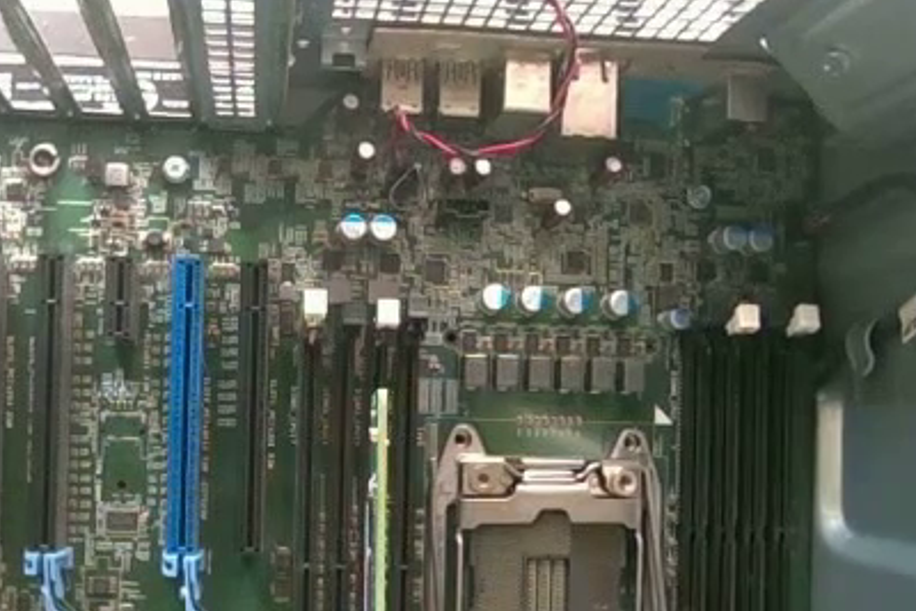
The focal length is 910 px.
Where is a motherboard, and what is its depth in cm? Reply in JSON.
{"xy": [237, 445], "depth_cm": 28.2}
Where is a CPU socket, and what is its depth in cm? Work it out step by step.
Location: (543, 575)
Opposite edges: (427, 585), (651, 585)
Apparent size = 651 - 427 = 224 px
True size: about 7.3 cm
Distance = focal length * true size / apparent size = 910 * 7.3 / 224 = 29.7 cm
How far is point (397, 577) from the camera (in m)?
0.28
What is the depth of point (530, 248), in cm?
29.2
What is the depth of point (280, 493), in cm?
28.4
